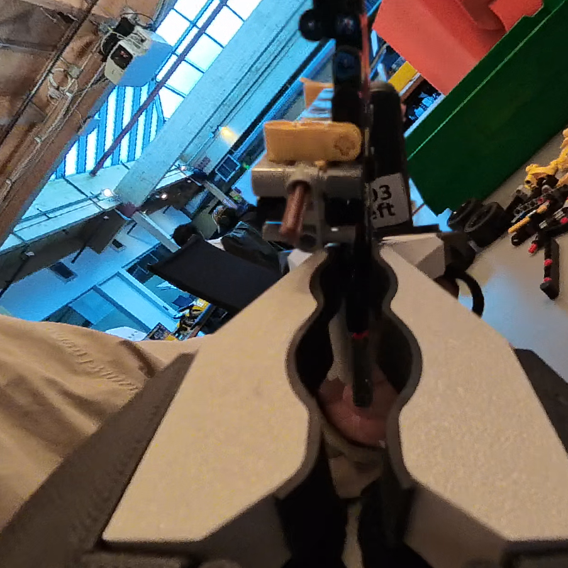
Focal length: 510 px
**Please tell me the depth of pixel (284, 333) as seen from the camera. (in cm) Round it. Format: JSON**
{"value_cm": 10}

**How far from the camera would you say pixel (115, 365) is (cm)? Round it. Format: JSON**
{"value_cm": 46}

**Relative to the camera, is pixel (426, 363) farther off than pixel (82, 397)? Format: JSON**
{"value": false}

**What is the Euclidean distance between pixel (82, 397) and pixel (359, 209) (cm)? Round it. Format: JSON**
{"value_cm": 36}

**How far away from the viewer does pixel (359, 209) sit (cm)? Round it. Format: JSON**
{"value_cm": 13}

